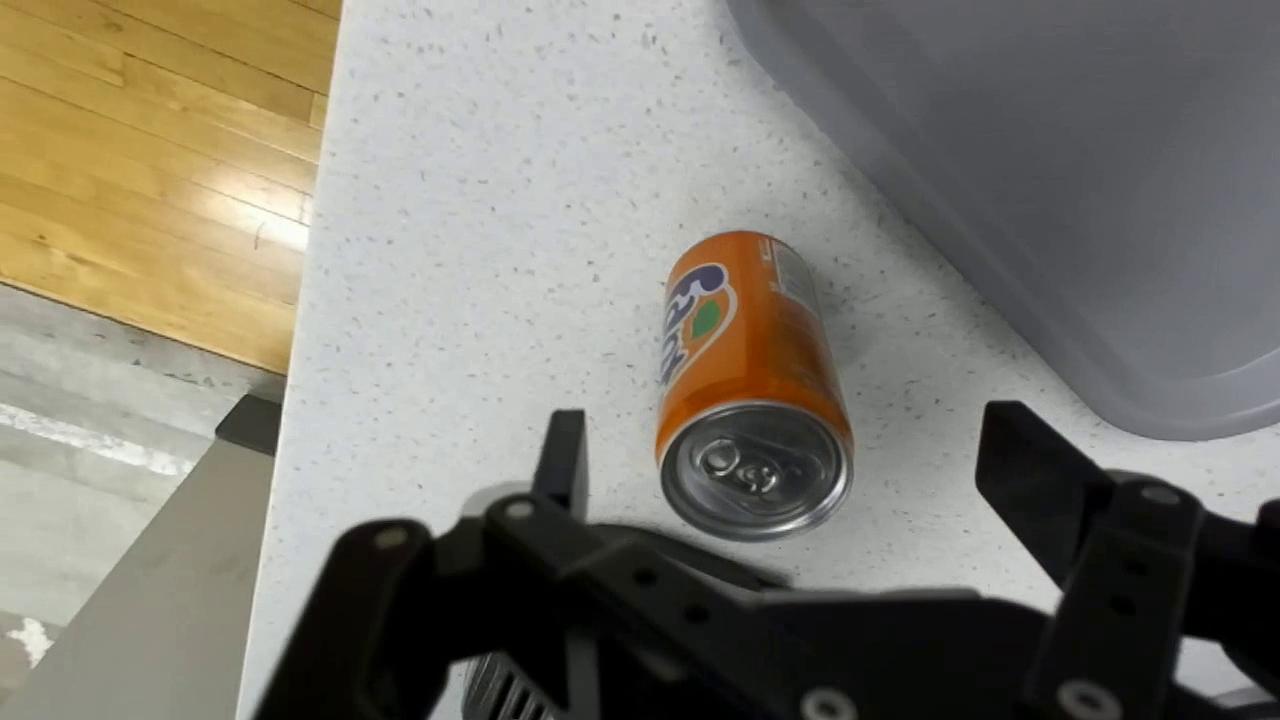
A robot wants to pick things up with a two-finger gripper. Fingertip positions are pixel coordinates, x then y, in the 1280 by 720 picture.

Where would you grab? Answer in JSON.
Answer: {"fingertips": [[629, 416], [876, 399]]}

